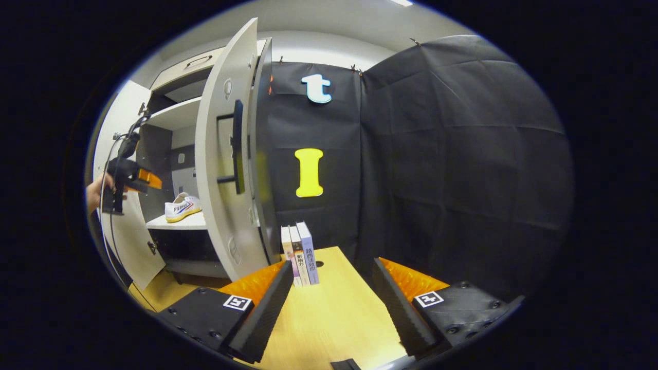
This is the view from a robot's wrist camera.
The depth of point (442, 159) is 54.0 centimeters.
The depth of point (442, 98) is 46.3 centimeters.
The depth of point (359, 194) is 107.7 centimeters.
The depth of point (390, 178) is 83.4 centimeters.
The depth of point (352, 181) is 104.2 centimeters.
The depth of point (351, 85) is 98.0 centimeters.
